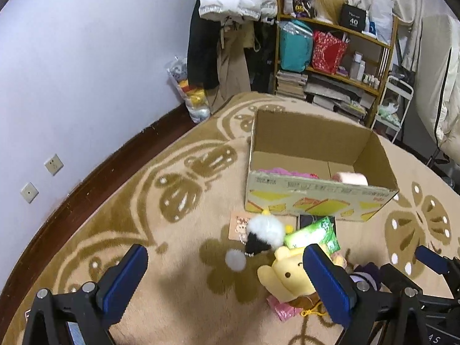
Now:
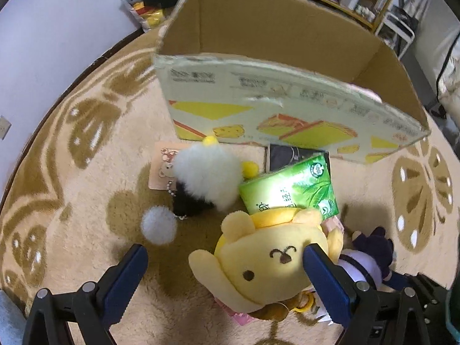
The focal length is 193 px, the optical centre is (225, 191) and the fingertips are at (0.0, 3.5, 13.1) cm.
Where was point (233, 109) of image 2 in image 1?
[281, 196]
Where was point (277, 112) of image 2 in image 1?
[304, 197]
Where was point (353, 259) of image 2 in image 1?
[354, 273]
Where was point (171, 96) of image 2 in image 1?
[252, 188]
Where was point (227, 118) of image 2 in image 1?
[277, 200]
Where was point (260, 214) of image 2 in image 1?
[294, 249]
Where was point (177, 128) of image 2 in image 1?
[247, 204]
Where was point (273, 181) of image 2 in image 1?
[302, 233]
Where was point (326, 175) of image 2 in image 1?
[330, 228]
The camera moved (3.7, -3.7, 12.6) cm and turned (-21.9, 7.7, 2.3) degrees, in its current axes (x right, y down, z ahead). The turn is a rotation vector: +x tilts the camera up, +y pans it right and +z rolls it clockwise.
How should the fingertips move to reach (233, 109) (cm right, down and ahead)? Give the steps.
Match in image 1: (281, 196)
Lens distortion: too large to triangulate
Depth: about 13.1 cm
Right of the camera: about 0.5 cm
Down from the camera: about -5.9 cm
From the fingertips = (right, down, depth) - fingertips = (0.5, -5.9, 13.1) - (0.0, 3.5, 13.1) = (0.5, -9.4, 0.0) cm
If I closed now, would that point be between the fingertips? no
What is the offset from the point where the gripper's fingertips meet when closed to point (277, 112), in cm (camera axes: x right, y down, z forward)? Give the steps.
Match in image 1: (304, 197)
Lens distortion: small
Corrected for the turn = (304, 197) rotated by (21.9, -7.7, -2.3) degrees = (278, 119)
Disparity in y = 119 - 112 = 7 px, too small to triangulate
Depth: about 12.9 cm
Right of the camera: about 3.8 cm
Down from the camera: about -5.7 cm
From the fingertips = (right, down, depth) - fingertips = (3.8, -5.7, 12.9) - (0.0, 3.5, 13.1) = (3.8, -9.2, -0.2) cm
If I closed now, would that point be between the fingertips? no
